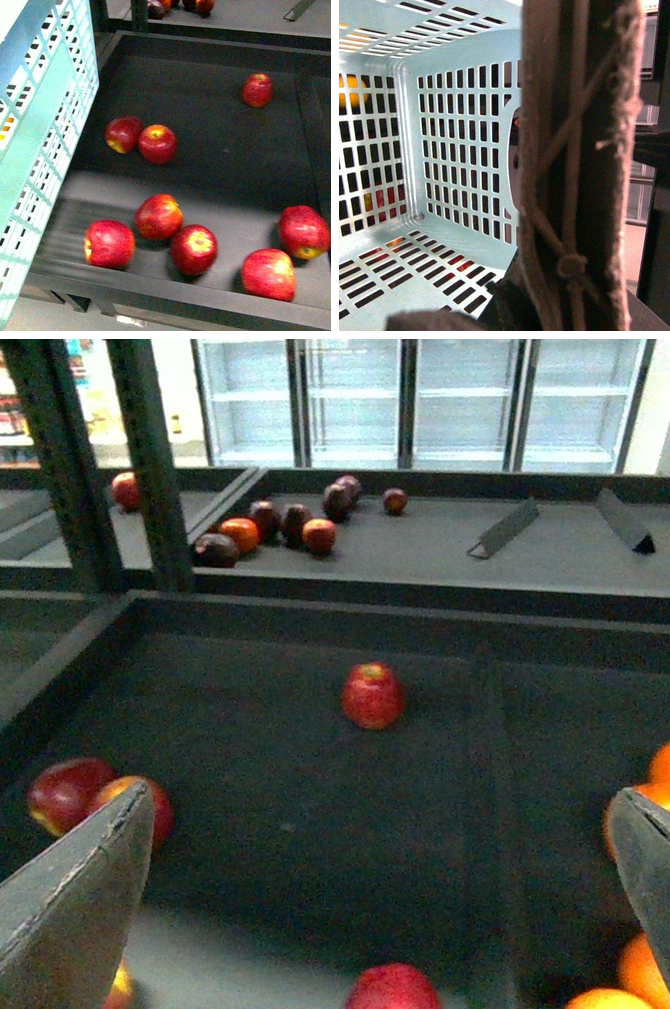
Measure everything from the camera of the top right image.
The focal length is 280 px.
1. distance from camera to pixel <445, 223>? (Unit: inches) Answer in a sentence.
The camera depth at pixel <445, 223> is 14 inches.
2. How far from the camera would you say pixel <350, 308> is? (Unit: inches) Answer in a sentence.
In camera coordinates, pixel <350, 308> has a depth of 10 inches.
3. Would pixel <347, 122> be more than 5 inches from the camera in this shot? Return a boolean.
True
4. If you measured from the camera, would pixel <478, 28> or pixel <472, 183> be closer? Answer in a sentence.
Pixel <478, 28> and pixel <472, 183> differ in depth, and the closer of them is pixel <478, 28>.
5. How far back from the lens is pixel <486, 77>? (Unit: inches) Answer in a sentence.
The camera sees pixel <486, 77> at a depth of 11 inches.
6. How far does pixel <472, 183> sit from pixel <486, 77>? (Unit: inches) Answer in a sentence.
The direct distance between pixel <486, 77> and pixel <472, 183> works out to 5 inches.
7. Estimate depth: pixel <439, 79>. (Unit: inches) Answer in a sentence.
The distance from the camera to pixel <439, 79> is 12 inches.
